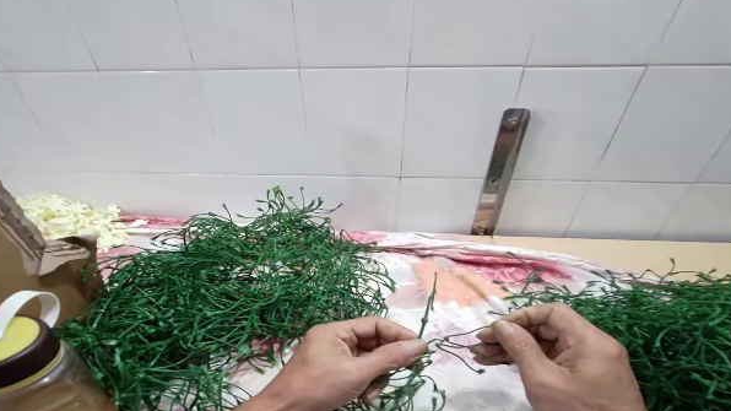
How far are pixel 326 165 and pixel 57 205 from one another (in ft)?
1.663

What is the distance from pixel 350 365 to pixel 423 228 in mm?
490

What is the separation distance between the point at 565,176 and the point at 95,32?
2.350ft

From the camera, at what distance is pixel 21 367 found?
0.728ft

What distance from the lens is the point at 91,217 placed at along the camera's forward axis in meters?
0.690

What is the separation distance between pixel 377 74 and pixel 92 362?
0.550 meters

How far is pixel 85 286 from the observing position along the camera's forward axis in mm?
420

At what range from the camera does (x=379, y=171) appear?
0.670m

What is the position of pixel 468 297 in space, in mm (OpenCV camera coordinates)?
(137, 160, 508)

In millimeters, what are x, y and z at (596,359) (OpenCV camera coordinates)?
(150, 131, 239)

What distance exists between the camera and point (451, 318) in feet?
1.528

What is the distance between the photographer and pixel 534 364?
254mm

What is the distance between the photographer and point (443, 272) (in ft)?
1.846

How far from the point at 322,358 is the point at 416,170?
47.0cm

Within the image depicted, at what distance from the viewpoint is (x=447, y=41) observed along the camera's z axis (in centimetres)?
56.8

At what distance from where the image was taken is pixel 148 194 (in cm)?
73.1

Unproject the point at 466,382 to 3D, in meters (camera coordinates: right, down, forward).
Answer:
(0.103, 0.233, 0.363)
